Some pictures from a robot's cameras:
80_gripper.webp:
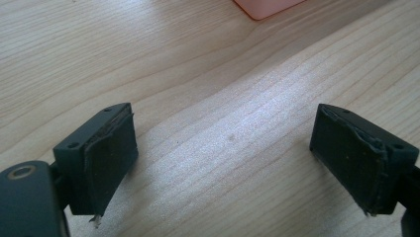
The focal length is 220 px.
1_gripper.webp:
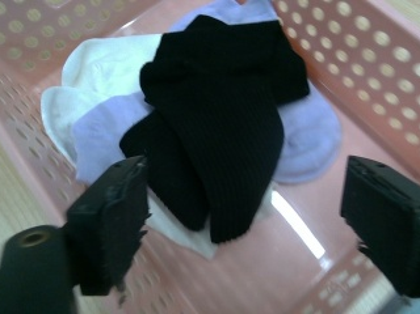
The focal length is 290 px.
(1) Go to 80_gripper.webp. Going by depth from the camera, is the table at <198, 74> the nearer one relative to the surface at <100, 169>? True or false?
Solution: false
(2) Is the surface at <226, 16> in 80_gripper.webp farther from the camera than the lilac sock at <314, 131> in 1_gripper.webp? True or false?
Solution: false
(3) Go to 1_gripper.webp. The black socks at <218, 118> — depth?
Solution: ~186 mm
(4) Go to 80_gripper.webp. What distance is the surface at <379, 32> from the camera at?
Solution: ~141 mm
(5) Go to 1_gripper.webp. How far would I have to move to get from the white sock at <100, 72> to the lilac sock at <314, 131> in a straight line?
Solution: ~182 mm
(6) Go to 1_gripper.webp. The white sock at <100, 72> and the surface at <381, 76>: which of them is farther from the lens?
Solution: the white sock at <100, 72>
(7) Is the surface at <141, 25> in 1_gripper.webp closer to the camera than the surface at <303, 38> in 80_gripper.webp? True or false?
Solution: false
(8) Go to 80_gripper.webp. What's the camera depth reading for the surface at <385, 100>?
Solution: ~121 mm
